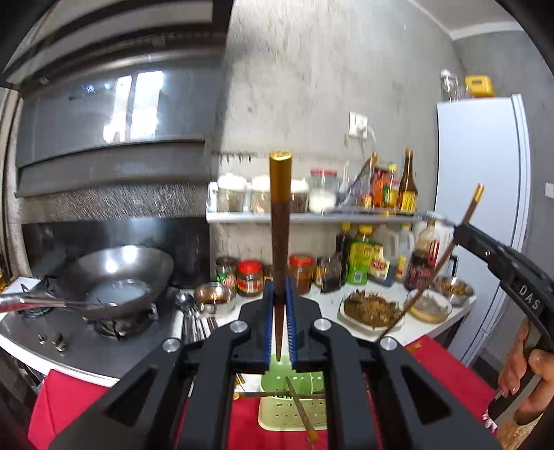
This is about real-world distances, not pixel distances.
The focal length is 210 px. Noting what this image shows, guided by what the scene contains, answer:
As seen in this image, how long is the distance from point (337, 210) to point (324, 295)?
0.30 metres

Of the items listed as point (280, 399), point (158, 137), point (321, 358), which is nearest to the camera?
point (321, 358)

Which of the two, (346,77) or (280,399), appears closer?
(280,399)

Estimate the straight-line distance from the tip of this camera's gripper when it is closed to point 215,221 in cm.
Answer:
43.1

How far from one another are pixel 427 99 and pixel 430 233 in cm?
74.9

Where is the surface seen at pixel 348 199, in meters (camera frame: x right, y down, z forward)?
(0.235, -0.110, 0.662)

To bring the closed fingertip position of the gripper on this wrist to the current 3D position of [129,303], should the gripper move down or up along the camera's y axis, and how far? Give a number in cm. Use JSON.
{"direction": "down", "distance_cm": 10.5}

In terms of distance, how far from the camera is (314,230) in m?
0.76

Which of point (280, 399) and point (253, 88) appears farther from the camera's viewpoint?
point (253, 88)

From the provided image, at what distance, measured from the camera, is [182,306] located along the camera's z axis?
1.854ft

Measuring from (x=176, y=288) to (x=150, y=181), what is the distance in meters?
0.36

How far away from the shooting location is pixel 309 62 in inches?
22.91

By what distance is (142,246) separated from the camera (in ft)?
1.95

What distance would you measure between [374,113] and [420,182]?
16.53 inches

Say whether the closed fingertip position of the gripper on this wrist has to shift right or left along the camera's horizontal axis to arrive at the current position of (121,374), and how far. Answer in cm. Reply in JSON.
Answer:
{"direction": "left", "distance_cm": 32.4}

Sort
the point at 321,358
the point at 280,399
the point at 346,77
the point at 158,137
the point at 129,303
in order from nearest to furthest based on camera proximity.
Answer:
the point at 321,358
the point at 280,399
the point at 129,303
the point at 158,137
the point at 346,77

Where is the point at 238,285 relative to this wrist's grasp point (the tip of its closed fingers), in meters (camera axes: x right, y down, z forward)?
(-0.122, 0.133, 0.542)

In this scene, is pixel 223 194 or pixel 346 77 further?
pixel 346 77

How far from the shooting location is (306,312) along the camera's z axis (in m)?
0.09

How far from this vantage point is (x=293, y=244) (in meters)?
0.75

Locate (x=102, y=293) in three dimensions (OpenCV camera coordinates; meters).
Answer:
(-0.513, 0.177, 0.456)

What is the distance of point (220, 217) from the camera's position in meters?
0.53

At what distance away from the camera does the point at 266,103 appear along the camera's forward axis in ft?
1.96

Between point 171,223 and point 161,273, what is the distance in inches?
8.13

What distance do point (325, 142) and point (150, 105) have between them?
0.58 meters

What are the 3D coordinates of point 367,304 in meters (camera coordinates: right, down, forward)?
(0.289, 0.224, 0.606)

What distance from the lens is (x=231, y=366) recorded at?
62 mm
